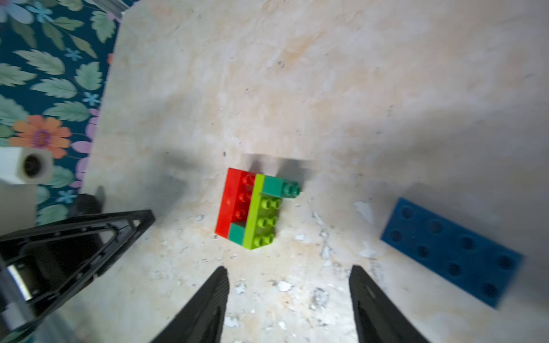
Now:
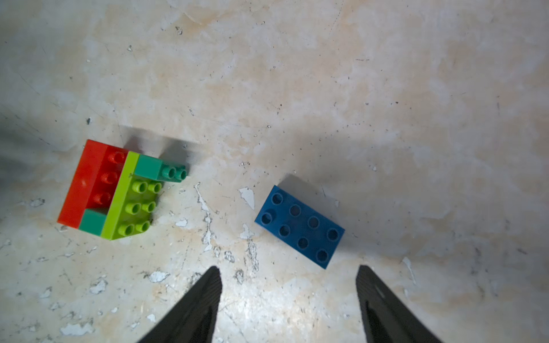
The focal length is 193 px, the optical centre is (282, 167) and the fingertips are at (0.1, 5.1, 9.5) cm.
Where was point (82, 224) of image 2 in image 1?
[230, 235]
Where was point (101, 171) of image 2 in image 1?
[239, 192]
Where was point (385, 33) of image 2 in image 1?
out of view
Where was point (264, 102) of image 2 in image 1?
[371, 107]
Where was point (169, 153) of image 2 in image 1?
[283, 172]
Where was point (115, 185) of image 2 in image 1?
[248, 202]
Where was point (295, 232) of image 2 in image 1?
[438, 254]
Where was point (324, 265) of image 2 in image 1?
[492, 303]
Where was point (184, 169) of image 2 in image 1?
[298, 185]
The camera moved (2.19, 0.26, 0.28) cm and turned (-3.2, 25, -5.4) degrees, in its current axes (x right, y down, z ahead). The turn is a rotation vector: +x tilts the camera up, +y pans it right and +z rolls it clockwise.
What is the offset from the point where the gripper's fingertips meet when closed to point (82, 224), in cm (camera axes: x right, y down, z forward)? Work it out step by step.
Same point in image 1: (230, 235)
Lens distortion: small
With the camera's turn undone = (230, 235) rotated by (3.2, -25, 5.4) degrees = (114, 228)
Disparity in x = 114 − 82 = 32 px
Pixels from centre = 114 − 282 = -168 px
Depth = (focal length × move right − pixels from centre × move ahead) ÷ disparity = (193 × 2.19 − (-168) × 0.28) ÷ 32 = (422.67 − (-47.04)) ÷ 32 = 469.71 ÷ 32 = 14.7 cm
Right of the camera ≈ -15.3 cm
Down from the camera ≈ 4.1 cm
From the fingertips = (right, down, depth) − fingertips = (-15.3, 4.1, 14.7) − (0.1, 5.1, 9.5) = (-15.4, -1.0, 5.2) cm
Would the fingertips close on that exact spot? no
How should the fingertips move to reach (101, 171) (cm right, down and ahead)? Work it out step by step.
Same point in image 1: (239, 192)
Lens distortion: small
With the camera's turn undone = (239, 192) rotated by (3.2, -25, 5.4) degrees = (132, 176)
Disparity in x = 132 − 101 = 31 px
Pixels from centre = 132 − 282 = -150 px
Depth = (focal length × move right − pixels from centre × move ahead) ÷ disparity = (193 × 2.19 − (-150) × 0.28) ÷ 31 = (422.67 − (-42)) ÷ 31 = 464.67 ÷ 31 = 15.0 cm
Right of the camera = (x − centre x) × depth ÷ focal length = (101 − 282) × 15.0 ÷ 193 = -14.1 cm
Down from the camera = (y − centre y) × depth ÷ focal length = (171 − 167) × 15.0 ÷ 193 = 0.3 cm
From the fingertips = (right, down, depth) − fingertips = (-14.1, 0.3, 15.0) − (0.1, 5.1, 9.5) = (-14.2, -4.8, 5.5) cm
Would the fingertips close on that exact spot? no
